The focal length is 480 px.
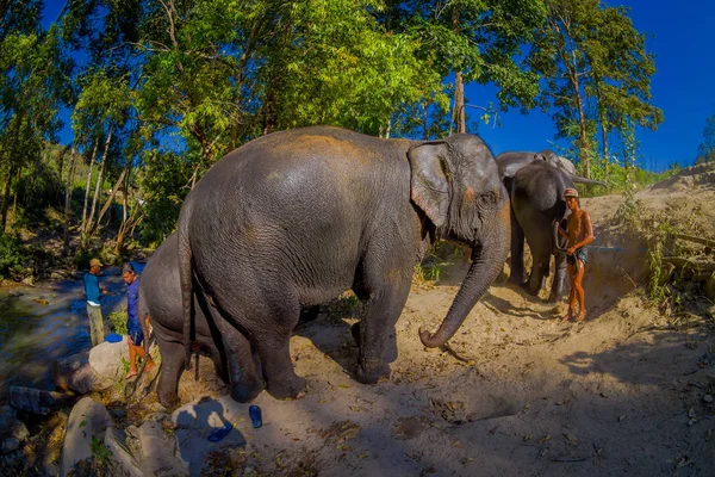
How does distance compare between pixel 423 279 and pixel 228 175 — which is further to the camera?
pixel 423 279

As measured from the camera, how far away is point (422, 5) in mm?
18172

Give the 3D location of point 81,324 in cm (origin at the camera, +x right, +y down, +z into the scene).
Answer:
(-608, 190, 1061)

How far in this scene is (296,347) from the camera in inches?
276

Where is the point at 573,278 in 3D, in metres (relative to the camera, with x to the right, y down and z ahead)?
(2.97, 0.55, 6.61)

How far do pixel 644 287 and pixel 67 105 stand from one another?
59.9 feet

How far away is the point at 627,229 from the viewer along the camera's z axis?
7230 millimetres

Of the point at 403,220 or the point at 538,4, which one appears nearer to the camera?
the point at 403,220

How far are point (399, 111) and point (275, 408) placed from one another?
29.0 ft

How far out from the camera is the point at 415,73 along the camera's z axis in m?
11.0

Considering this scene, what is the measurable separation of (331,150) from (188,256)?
192 cm

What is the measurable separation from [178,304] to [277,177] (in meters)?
2.10

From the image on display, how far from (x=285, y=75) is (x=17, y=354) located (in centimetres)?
723

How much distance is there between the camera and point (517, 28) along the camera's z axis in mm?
18125

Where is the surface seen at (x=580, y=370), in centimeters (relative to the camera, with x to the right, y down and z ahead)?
(230, 136, 496)

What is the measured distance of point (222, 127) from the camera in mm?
9297

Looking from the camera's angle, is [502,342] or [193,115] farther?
[193,115]

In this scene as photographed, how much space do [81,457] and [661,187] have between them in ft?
31.3

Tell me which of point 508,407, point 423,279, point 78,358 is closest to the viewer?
point 508,407

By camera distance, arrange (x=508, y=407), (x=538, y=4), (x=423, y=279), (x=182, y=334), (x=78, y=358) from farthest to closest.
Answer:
(x=538, y=4), (x=423, y=279), (x=78, y=358), (x=182, y=334), (x=508, y=407)

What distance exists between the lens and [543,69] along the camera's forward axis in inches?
826

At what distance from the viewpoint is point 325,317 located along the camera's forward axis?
806cm

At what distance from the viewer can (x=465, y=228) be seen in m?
5.63
